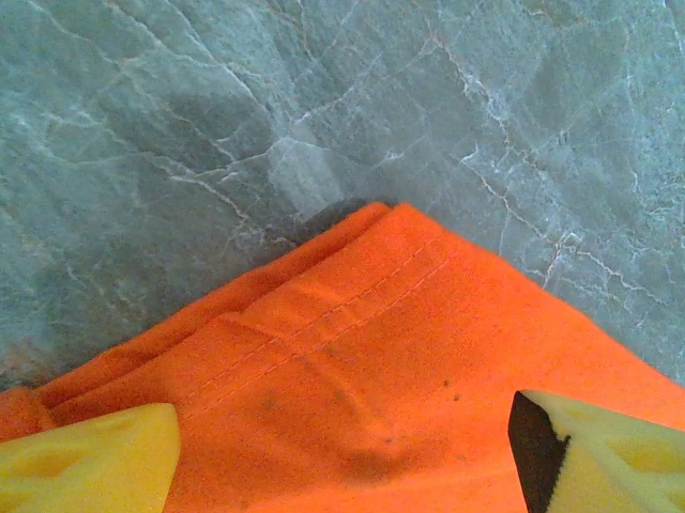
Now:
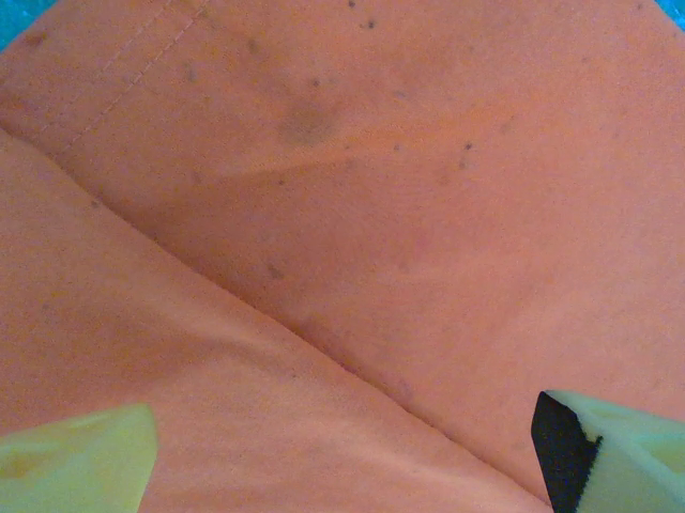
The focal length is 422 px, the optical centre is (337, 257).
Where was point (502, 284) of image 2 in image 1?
out of view
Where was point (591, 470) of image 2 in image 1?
on the gripper
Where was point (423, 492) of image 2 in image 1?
out of view
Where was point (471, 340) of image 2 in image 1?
out of view
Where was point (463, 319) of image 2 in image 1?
out of view
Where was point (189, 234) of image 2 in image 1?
out of view
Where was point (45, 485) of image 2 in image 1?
on the gripper
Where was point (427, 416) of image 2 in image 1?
out of view
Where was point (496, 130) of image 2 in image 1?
hidden
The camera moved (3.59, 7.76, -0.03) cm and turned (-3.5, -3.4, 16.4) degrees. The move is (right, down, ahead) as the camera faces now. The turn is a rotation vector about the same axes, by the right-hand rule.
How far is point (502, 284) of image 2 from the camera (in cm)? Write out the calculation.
Match in image 1: out of view, so can't triangulate
Depth by eye ≈ 15.6 cm
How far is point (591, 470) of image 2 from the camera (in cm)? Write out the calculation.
Match in image 1: it moves with the camera, so can't triangulate
Depth by eye ≈ 7.3 cm
